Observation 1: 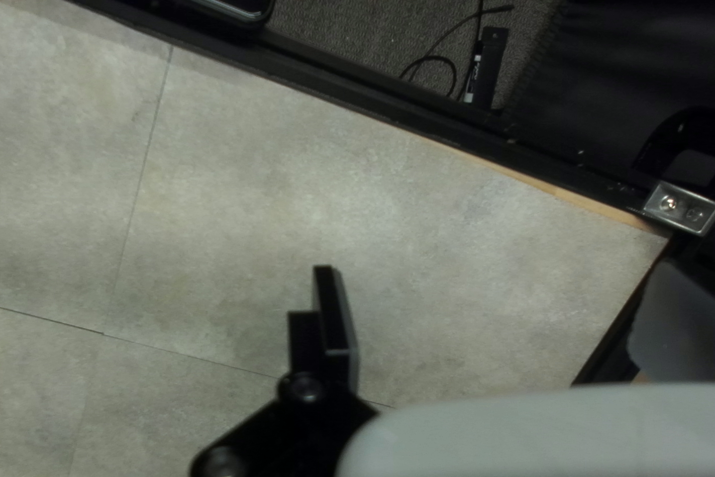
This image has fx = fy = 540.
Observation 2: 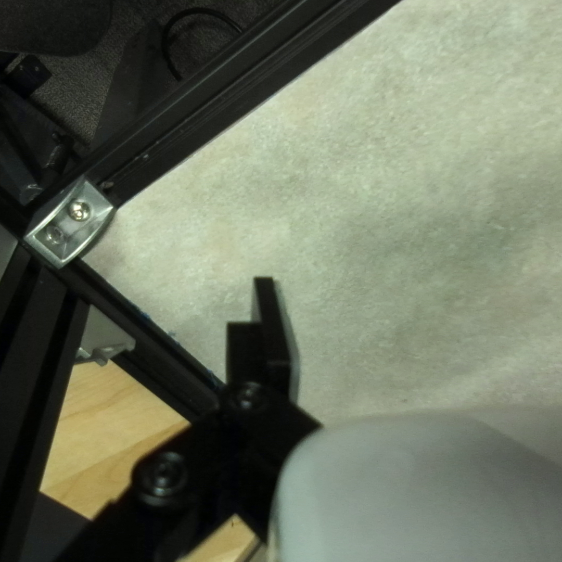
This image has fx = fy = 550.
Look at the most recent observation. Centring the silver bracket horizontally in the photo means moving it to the right.
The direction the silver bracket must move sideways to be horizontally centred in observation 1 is left.
